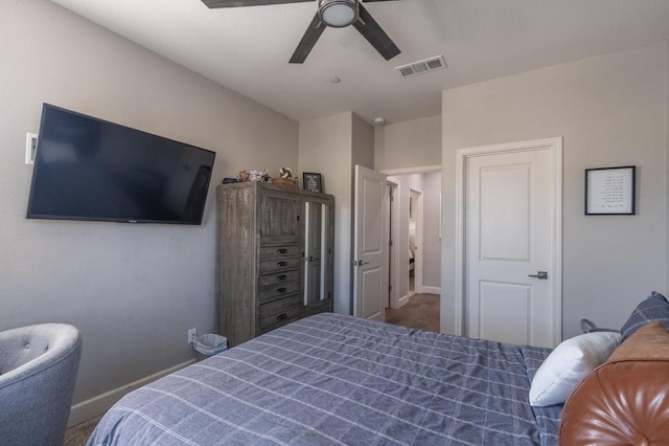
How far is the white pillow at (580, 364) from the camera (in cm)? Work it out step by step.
Endpoints: (531, 406), (607, 331)
Actual span ≈ 35.3 cm
Span in the image = √((607 − 531)² + (406 − 331)²) = 107 px
Focal length ≈ 310 px
Distance from the camera = focal length × actual span ÷ span in the image = 310 × 35.3 ÷ 107 = 102.3 cm
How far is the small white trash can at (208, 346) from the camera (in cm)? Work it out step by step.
Endpoints: (194, 345), (228, 345)
Actual span ≈ 30.5 cm
Span in the image = 228 − 194 = 34 px
Distance from the camera = focal length × actual span ÷ span in the image = 310 × 30.5 ÷ 34 = 278.1 cm
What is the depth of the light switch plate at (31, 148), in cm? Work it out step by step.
Endpoints: (32, 133), (29, 165)
Actual span ≈ 19.2 cm
Span in the image = √((32 − 29)² + (165 − 133)²) = 32 px
Distance from the camera = focal length × actual span ÷ span in the image = 310 × 19.2 ÷ 32 = 186.0 cm
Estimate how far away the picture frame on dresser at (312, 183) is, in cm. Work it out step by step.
Endpoints: (302, 182), (323, 182)
Actual span ≈ 25.3 cm
Span in the image = 323 − 302 = 21 px
Distance from the camera = focal length × actual span ÷ span in the image = 310 × 25.3 ÷ 21 = 373.5 cm
